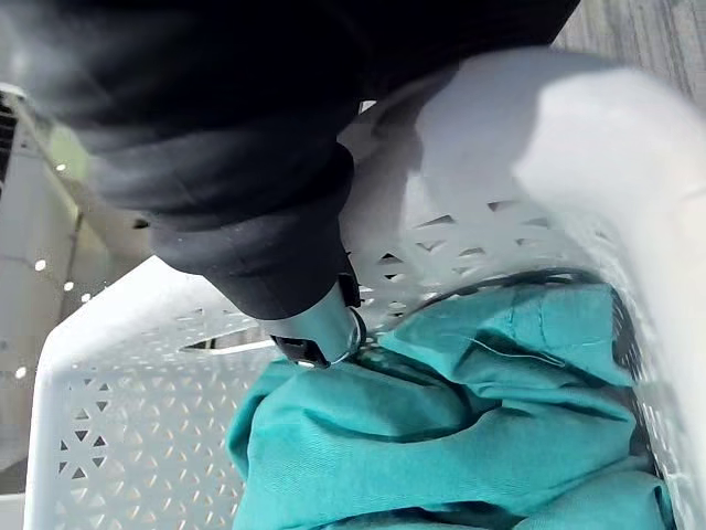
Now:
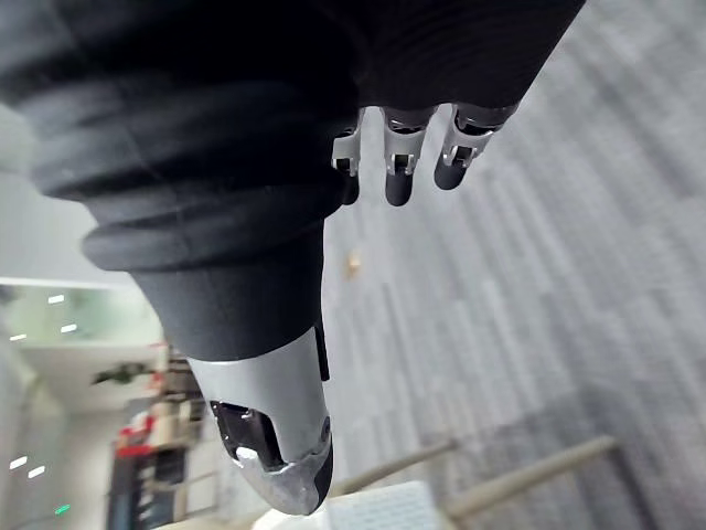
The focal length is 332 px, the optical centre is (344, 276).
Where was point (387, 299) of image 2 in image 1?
hidden
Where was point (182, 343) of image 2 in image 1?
on the gripper
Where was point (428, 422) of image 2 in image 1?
hidden
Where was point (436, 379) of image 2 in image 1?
hidden
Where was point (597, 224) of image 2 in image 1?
out of view
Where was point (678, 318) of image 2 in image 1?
out of view
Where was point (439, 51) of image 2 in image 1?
on the gripper
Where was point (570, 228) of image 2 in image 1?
out of view
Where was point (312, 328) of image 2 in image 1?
on the gripper
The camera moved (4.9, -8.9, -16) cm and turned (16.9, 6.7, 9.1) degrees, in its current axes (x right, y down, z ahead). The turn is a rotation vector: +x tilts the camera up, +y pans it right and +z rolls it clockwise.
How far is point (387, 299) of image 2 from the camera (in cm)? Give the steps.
Match in image 1: hidden, so can't triangulate
Depth: about 120.7 cm
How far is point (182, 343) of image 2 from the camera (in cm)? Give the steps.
Match in image 1: it moves with the camera, so can't triangulate
Depth: about 6.3 cm
